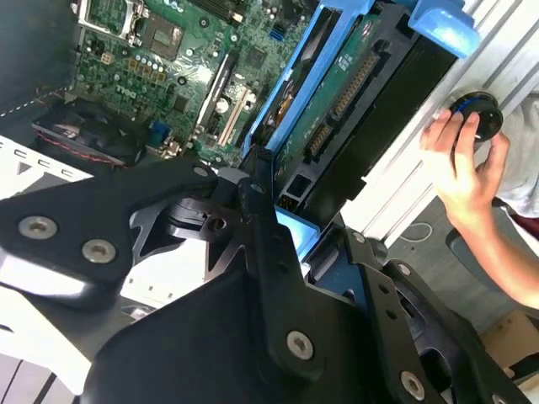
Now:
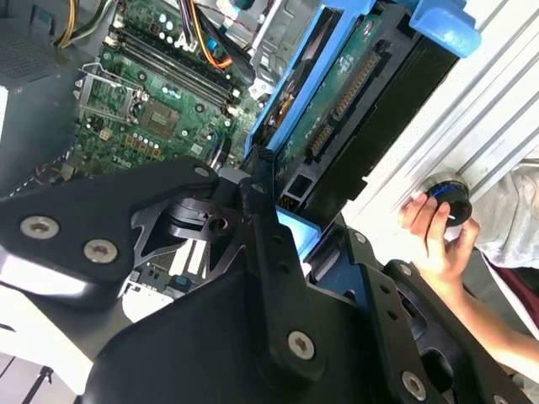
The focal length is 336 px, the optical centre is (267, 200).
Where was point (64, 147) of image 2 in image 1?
[66, 79]
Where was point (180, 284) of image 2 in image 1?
hidden
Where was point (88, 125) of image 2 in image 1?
[88, 49]
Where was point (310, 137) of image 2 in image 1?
moved
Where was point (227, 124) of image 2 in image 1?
[234, 38]
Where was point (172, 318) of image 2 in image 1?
on the gripper
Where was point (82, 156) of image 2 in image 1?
[84, 86]
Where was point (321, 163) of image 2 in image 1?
moved
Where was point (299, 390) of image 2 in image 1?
on the gripper
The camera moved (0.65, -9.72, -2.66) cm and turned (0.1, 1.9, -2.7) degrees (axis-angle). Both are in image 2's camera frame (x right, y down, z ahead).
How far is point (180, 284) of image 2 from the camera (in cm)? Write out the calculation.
In image 1: hidden, so can't triangulate
Estimated depth ~ 38.8 cm
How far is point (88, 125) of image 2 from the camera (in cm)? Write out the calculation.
In image 1: (88, 49)
Lens distortion: small
With the camera's turn undone = (88, 49) rotated by (-0.1, -1.9, 2.7) degrees = (81, 38)
Disparity in y = 38 - 125 = -87 px
Pixels from centre = 38 - 200 = -162 px
Depth = (focal length * move down - pixels from centre * move ahead) / disparity = (336 * (-9.72) - (-162) * (-2.66)) / (-87) = (-3265.92 - 430.92) / (-87) = -3696.84 / (-87) = 42.5 cm
